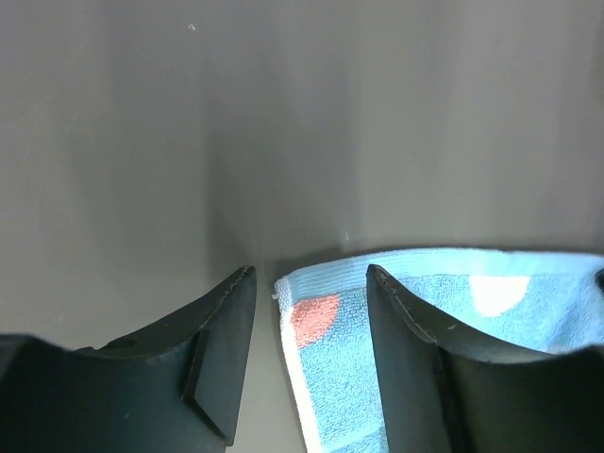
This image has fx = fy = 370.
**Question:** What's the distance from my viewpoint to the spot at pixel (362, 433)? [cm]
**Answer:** The depth is 19.4 cm.

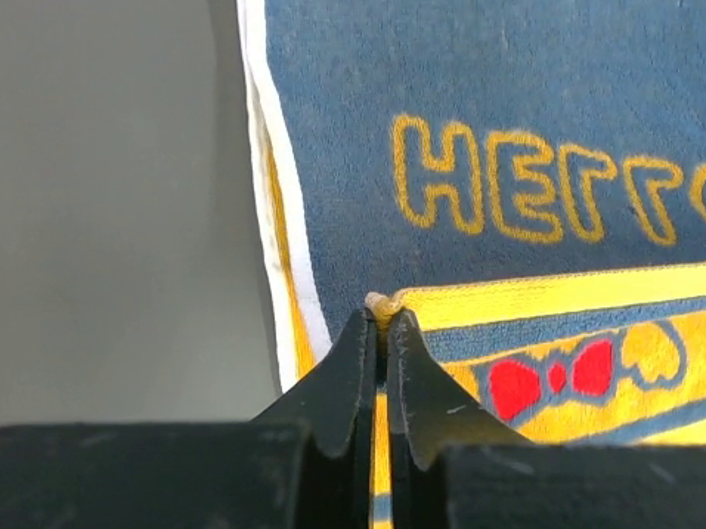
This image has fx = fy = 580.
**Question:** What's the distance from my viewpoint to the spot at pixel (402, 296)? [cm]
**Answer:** The depth is 14.3 cm.

